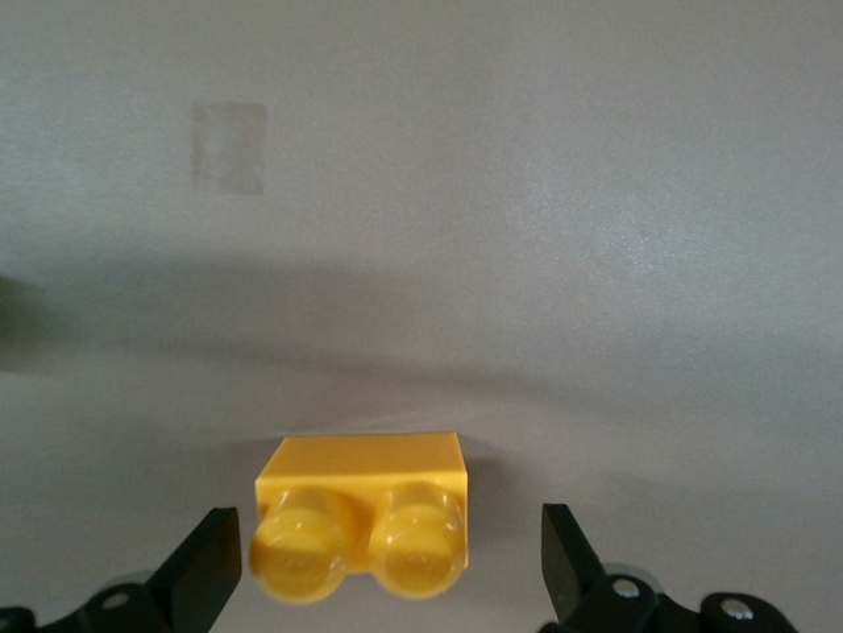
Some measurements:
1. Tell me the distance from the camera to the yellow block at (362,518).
The distance between the lens and the yellow block at (362,518) is 14.7 centimeters.
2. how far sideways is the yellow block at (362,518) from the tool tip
The left/right gap between the gripper fingers and the yellow block at (362,518) measures 0.8 centimeters left.
